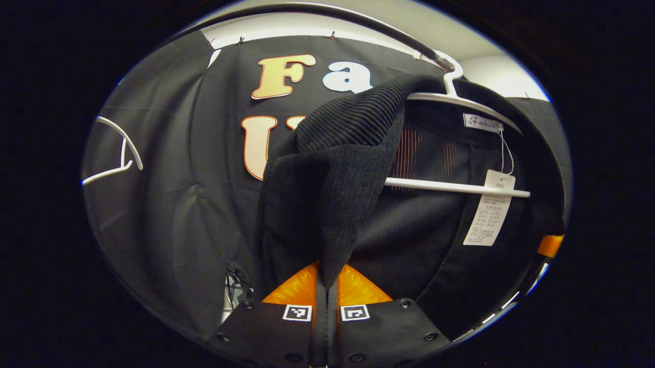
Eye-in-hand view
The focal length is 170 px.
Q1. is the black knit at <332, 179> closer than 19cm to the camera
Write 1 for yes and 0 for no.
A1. 1

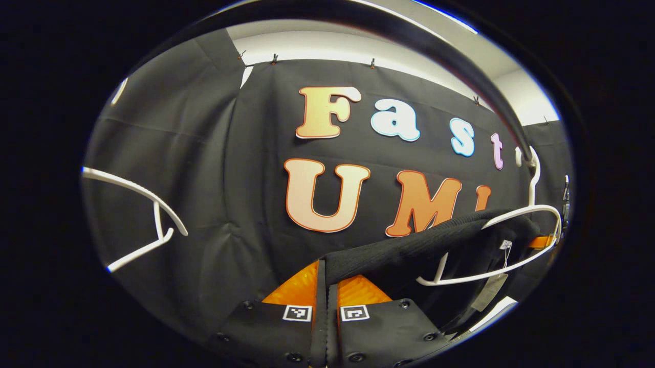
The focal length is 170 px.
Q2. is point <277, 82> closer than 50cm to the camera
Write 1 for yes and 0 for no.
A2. 0

